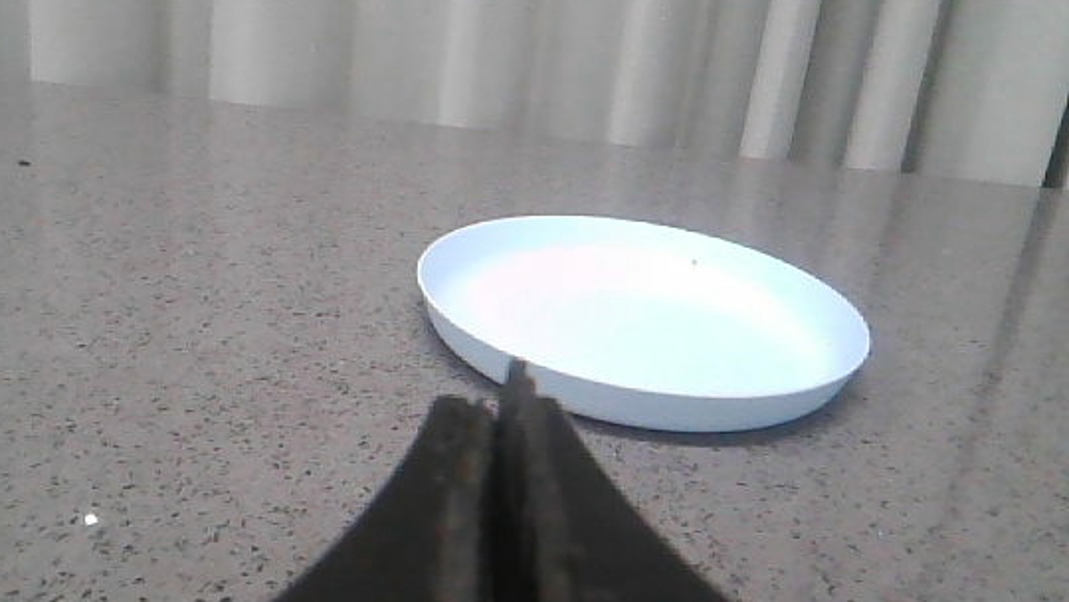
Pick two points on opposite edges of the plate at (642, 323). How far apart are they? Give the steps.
True size ~ 17.3 cm
Edges: (420, 287), (861, 361)
Size in pixels = sqrt((861 - 420)**2 + (361 - 287)**2) = 447 px
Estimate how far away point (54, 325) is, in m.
0.360
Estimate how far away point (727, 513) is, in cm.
29.2
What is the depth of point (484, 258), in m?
0.451
